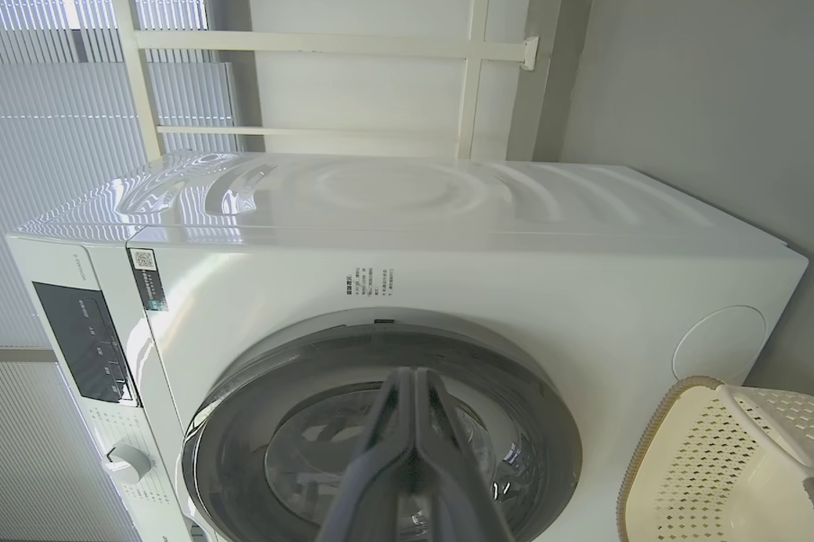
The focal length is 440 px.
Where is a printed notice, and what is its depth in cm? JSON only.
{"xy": [370, 281], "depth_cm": 41.5}
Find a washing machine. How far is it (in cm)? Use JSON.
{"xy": [245, 279], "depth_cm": 40.8}
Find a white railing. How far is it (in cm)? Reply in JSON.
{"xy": [469, 48], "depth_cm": 101.2}
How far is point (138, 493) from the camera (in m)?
0.568
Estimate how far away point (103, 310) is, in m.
0.421
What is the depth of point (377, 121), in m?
1.129
